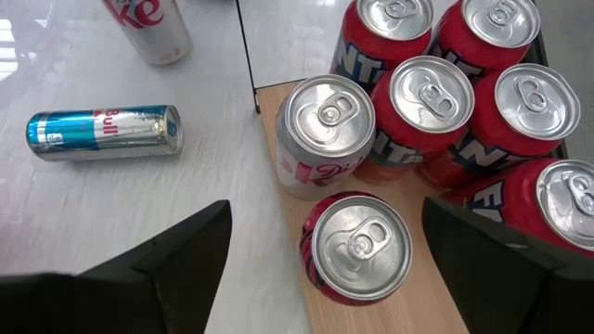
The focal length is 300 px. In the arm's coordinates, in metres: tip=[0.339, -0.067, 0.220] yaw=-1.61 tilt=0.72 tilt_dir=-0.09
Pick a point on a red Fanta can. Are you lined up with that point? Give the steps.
Red Fanta can: pixel (535, 198)
Where the gripper would land if it went straight down: (310, 237)
Offset right in the image ≈ 0.132 m
Offset up in the image ≈ 0.024 m
Image right, in the arm's axes = (cos(yaw), sin(yaw)) = (cos(-1.61), sin(-1.61)) = (-0.039, -0.999)
Image up, in the arm's axes = (-sin(yaw), cos(yaw)) = (0.999, -0.039)
Move = offset right · image right + offset up · image up = 0.132 · (-0.039, -0.999) + 0.024 · (0.999, -0.039) = (0.019, -0.133) m
New position = tip + move = (0.339, -0.067) + (0.019, -0.133) = (0.358, -0.200) m
Length of the move = √(0.019² + (-0.133)²) = 0.134 m
Lined up (within 0.02 m)? 0.134 ≥ 0.02, so no
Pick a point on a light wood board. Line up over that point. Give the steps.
Light wood board: pixel (418, 311)
Where the gripper would land if it went straight down: (310, 237)
Offset right in the image ≈ 0.107 m
Offset up in the image ≈ -0.047 m
Image right, in the arm's axes = (cos(yaw), sin(yaw)) = (cos(-1.61), sin(-1.61)) = (-0.039, -0.999)
Image up, in the arm's axes = (-sin(yaw), cos(yaw)) = (0.999, -0.039)
Move = offset right · image right + offset up · image up = 0.107 · (-0.039, -0.999) + (-0.047) · (0.999, -0.039) = (-0.051, -0.105) m
New position = tip + move = (0.339, -0.067) + (-0.051, -0.105) = (0.288, -0.172) m
Length of the move = √((-0.051)² + (-0.105)²) = 0.117 m
Lined up before the move (within 0.02 m)? 0.117 ≥ 0.02, so no
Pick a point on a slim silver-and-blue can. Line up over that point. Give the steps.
Slim silver-and-blue can: pixel (131, 131)
Where the gripper would land if it went straight down: (310, 237)
Offset right in the image ≈ -0.167 m
Offset up in the image ≈ 0.116 m
Image right, in the arm's axes = (cos(yaw), sin(yaw)) = (cos(-1.61), sin(-1.61)) = (-0.039, -0.999)
Image up, in the arm's axes = (-sin(yaw), cos(yaw)) = (0.999, -0.039)
Move = offset right · image right + offset up · image up = -0.167 · (-0.039, -0.999) + 0.116 · (0.999, -0.039) = (0.122, 0.162) m
New position = tip + move = (0.339, -0.067) + (0.122, 0.162) = (0.461, 0.095) m
Length of the move = √(0.122² + 0.162²) = 0.203 m
Lined up before the move (within 0.02 m)? 0.203 ≥ 0.02, so no
